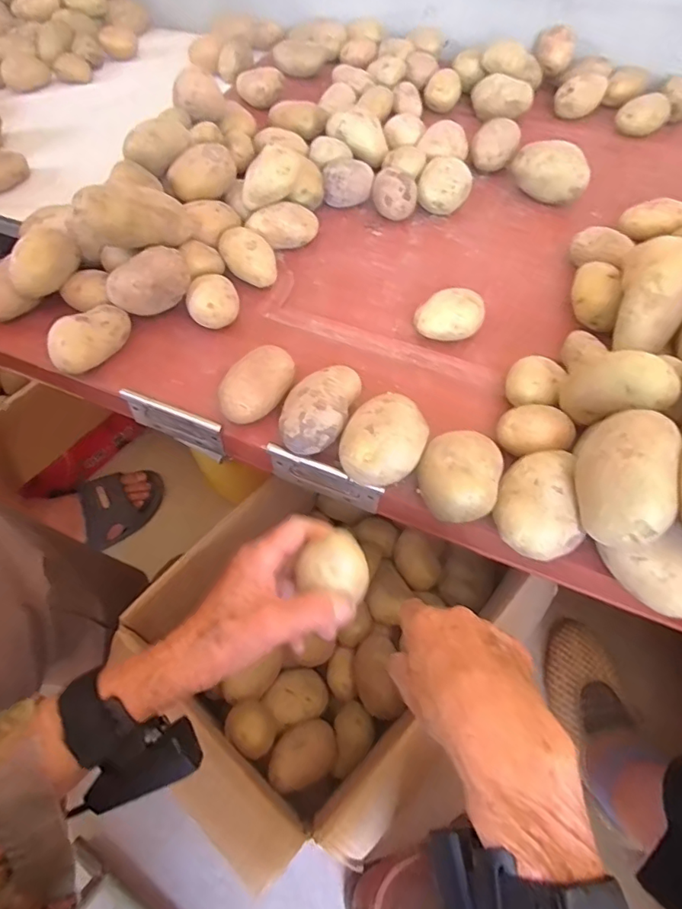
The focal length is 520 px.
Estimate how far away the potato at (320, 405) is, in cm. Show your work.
Edge pixels: (342, 365), (297, 455)
Real size ~ 8.5 cm
Apparent size = sqrt((342 - 297)**2 + (455 - 365)**2) = 101 px
Distance = focal length * real size / apparent size = 520 * 8.5 / 101 = 43.8 cm
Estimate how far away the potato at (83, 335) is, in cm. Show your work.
Edge pixels: (47, 353), (131, 327)
Real size ~ 8.4 cm
Apparent size = sqrt((131 - 47)**2 + (353 - 327)**2) = 88 px
Distance = focal length * real size / apparent size = 520 * 8.4 / 88 = 49.6 cm
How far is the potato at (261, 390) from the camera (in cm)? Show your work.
Edge pixels: (224, 417), (288, 353)
Real size ~ 7.9 cm
Apparent size = sqrt((288 - 224)**2 + (417 - 353)**2) = 91 px
Distance = focal length * real size / apparent size = 520 * 7.9 / 91 = 45.1 cm
